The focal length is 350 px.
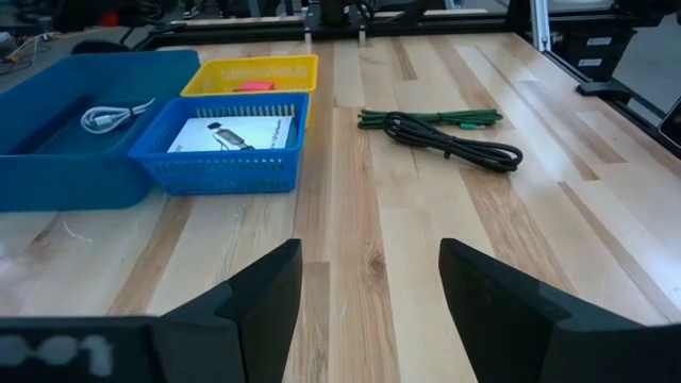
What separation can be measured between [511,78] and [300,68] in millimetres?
323

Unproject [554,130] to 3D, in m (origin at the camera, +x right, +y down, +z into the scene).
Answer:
(0.256, -0.078, 0.414)

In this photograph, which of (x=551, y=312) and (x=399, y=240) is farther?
(x=399, y=240)

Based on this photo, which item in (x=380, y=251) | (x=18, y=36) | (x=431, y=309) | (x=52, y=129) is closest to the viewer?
(x=431, y=309)

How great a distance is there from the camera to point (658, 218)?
30.2 centimetres

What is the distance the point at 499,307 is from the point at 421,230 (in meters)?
0.230

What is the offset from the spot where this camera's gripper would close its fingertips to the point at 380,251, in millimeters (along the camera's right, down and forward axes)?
(21, 28, 174)

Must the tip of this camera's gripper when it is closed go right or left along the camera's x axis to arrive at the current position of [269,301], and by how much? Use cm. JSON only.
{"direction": "left", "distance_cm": 2.6}

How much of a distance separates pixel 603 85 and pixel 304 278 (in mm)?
502

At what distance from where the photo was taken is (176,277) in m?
0.270

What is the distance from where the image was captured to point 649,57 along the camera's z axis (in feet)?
9.310

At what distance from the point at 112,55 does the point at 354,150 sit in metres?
0.368

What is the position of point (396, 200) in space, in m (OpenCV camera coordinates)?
(0.051, 0.005, 0.330)

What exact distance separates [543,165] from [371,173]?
0.597ft

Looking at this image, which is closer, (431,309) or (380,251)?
(431,309)

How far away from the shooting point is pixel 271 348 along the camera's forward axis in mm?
77

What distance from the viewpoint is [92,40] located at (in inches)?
22.66

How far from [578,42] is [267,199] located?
748 mm

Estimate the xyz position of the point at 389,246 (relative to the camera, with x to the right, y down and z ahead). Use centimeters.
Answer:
(3.9, 4.3, 28.8)

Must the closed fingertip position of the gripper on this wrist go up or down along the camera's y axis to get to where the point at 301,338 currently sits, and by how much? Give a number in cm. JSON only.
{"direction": "down", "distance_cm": 7.7}

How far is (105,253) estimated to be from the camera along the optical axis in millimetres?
289

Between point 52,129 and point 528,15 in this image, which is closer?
point 52,129

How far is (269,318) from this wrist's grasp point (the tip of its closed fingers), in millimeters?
44

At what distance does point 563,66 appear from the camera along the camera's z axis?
0.559 m

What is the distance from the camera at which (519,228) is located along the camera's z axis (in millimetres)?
298

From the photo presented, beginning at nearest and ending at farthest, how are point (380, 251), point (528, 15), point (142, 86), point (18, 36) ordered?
point (380, 251)
point (142, 86)
point (528, 15)
point (18, 36)

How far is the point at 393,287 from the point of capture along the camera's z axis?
257 mm
